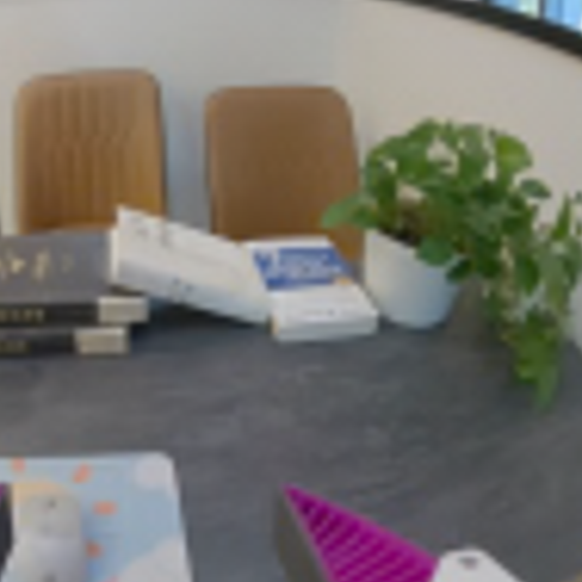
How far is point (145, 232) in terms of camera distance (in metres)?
0.687

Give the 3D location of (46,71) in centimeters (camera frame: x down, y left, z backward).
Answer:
(-64.8, 67.3, -136.1)

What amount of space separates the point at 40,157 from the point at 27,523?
119.7 cm

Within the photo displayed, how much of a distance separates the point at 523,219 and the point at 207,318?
426mm

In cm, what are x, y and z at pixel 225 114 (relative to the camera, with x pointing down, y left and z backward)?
(-40.7, 13.5, -120.4)

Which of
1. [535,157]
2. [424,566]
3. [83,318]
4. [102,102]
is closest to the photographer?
[424,566]

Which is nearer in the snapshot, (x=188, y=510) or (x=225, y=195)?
(x=188, y=510)

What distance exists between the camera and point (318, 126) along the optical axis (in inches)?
52.37

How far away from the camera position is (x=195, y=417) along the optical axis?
1.850 feet

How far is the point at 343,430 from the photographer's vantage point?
0.578m

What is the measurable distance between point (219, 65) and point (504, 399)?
1259 mm

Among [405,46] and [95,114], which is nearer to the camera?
[405,46]

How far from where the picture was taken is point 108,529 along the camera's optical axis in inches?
16.95

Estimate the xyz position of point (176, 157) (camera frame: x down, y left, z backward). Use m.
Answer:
(-0.413, 0.341, -1.616)

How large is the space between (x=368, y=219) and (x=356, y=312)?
0.123 metres

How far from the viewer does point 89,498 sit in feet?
1.486

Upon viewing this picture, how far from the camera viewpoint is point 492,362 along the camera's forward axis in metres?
0.710

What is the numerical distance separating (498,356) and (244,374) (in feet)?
1.196

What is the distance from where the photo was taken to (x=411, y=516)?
49.3 centimetres

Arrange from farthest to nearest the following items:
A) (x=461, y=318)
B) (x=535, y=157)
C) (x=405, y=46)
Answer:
(x=405, y=46) → (x=535, y=157) → (x=461, y=318)

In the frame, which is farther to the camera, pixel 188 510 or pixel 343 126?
pixel 343 126

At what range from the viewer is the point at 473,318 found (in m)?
0.790

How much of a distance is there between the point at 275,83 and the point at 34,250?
1125mm
